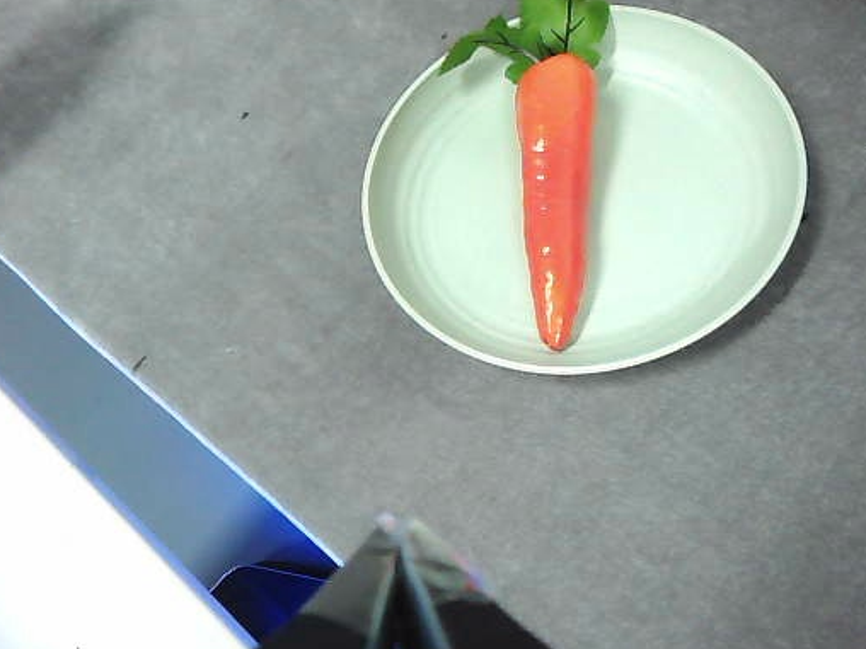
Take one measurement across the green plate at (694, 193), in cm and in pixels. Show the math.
Real span: about 19.7 cm
Edge pixels: (375, 266), (800, 130)
Span in pixels = sqrt((800 - 375)^2 + (266 - 130)^2) = 446 px
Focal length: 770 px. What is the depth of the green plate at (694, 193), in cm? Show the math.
Distance = focal length * real span / span in pixels = 770 * 19.7 / 446 = 34.0 cm
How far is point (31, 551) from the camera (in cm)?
39.0
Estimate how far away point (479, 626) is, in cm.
9.4
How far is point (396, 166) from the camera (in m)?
0.40
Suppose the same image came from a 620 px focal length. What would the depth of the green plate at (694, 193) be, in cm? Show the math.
Distance = focal length * real span / span in pixels = 620 * 19.7 / 446 = 27.4 cm
